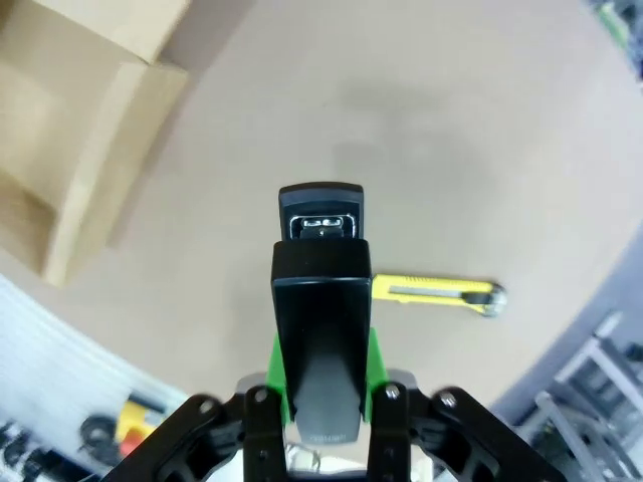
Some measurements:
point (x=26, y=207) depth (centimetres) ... 26.0
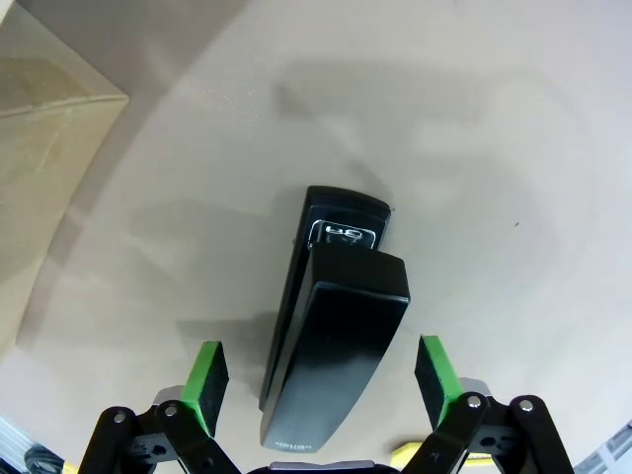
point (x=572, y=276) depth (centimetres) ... 15.4
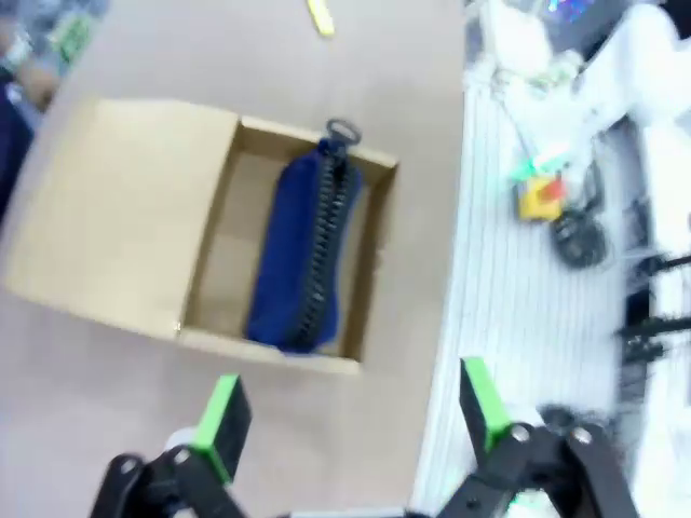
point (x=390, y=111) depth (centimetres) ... 53.2
